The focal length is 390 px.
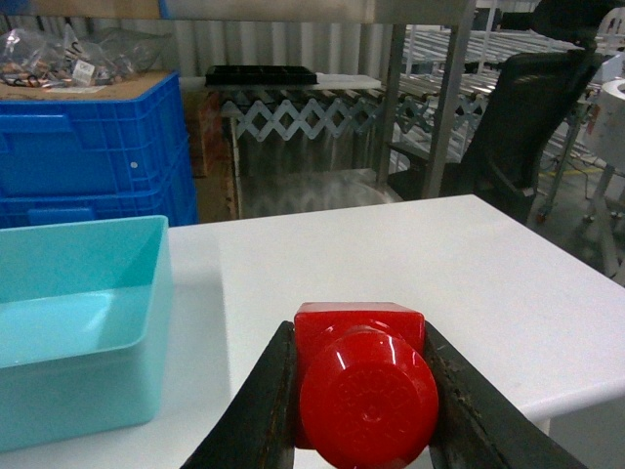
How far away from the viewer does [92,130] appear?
0.632m

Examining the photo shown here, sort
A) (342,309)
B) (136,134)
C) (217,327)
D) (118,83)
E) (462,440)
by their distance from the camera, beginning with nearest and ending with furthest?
(462,440), (342,309), (217,327), (136,134), (118,83)

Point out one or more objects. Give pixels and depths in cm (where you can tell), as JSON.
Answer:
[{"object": "shelf", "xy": [430, 98]}, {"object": "black chair", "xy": [527, 108]}, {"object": "blue box", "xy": [89, 382]}, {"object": "red block", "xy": [361, 386], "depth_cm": 7.3}]

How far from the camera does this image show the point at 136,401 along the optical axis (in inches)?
13.32

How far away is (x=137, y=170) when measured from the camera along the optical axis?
68.0 centimetres

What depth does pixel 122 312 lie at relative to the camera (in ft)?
1.600

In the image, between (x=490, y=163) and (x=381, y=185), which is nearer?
(x=490, y=163)

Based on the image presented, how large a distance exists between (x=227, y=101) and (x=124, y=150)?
994mm

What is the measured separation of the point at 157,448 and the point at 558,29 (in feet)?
4.560

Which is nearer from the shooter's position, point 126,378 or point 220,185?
point 126,378

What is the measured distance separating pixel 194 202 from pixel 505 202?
105.7 centimetres

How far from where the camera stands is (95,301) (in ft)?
1.652

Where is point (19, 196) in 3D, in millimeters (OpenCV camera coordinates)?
(-514, -81, 673)

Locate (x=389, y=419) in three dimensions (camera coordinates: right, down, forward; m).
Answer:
(0.013, 0.033, 0.073)

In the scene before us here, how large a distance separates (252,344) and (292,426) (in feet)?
1.248

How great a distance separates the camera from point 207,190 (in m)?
1.159

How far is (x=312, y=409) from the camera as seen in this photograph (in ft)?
0.241

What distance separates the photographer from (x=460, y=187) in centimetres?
139.1
